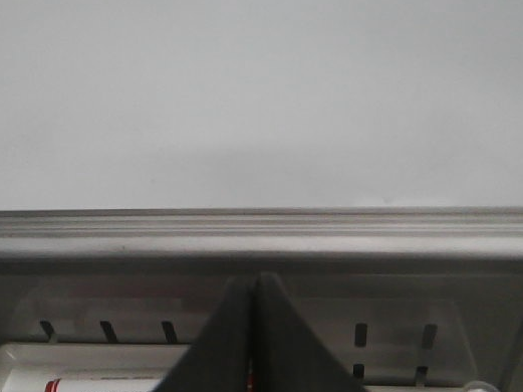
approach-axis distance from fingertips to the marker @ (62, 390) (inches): 5.8
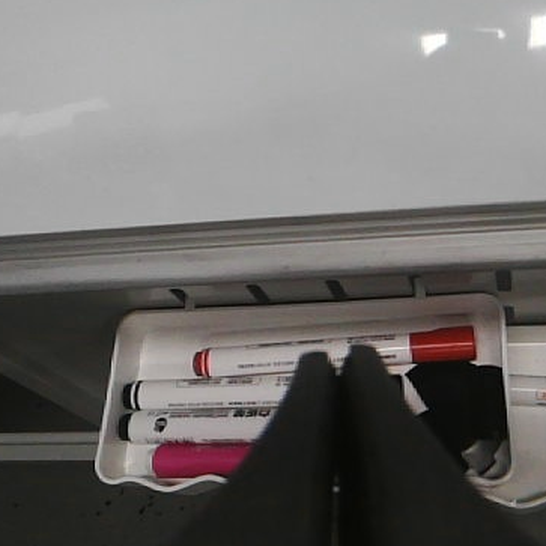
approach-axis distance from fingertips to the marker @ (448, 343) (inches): 8.2
